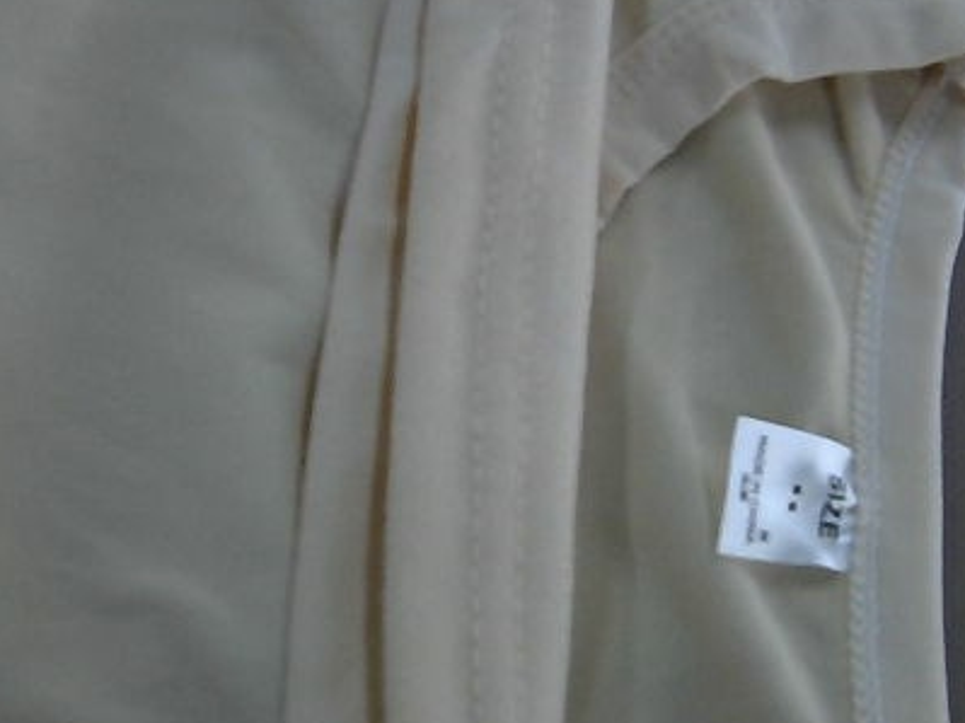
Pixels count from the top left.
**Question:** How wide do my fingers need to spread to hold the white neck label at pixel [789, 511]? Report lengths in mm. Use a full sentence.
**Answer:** The width across the white neck label at pixel [789, 511] works out to 20 millimetres.

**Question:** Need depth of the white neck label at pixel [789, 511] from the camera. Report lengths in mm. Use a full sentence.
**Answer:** In this image, the depth of the white neck label at pixel [789, 511] is roughly 171 millimetres.

